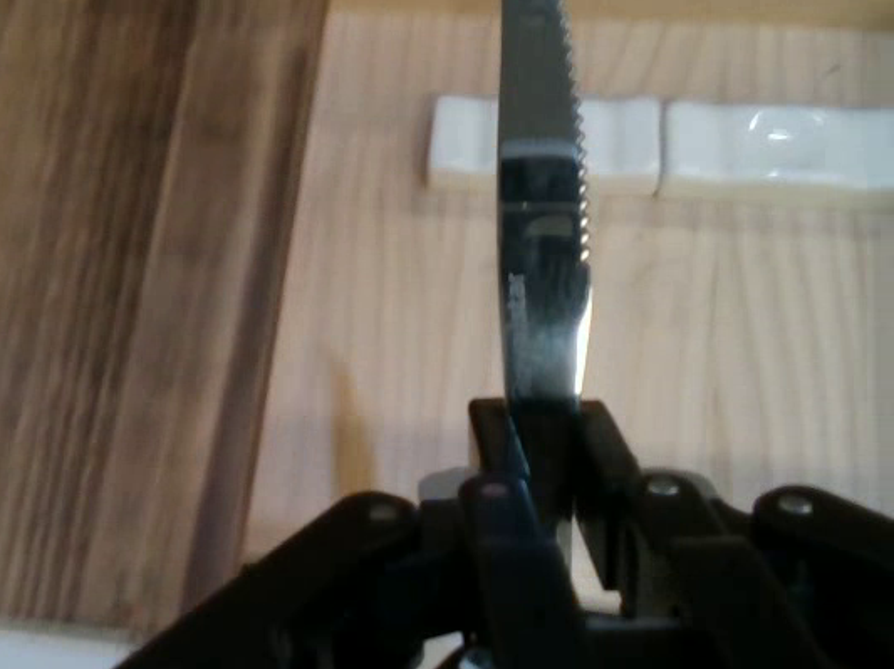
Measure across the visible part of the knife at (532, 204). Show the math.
True size ≈ 1.4 cm
Edges: (499, 206), (586, 203)
Apparent size = √((586 - 499)² + (206 - 203)²) = 87 px
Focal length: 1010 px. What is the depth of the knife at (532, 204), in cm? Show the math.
Distance from the camera = focal length · true size / apparent size = 1010 · 1.4 / 87 = 16.3 cm
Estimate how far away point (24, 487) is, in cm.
35.4
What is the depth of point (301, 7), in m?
0.405
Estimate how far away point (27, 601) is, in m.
0.341
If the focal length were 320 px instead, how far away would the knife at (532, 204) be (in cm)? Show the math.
Distance from the camera = focal length · true size / apparent size = 320 · 1.4 / 87 = 5.1 cm
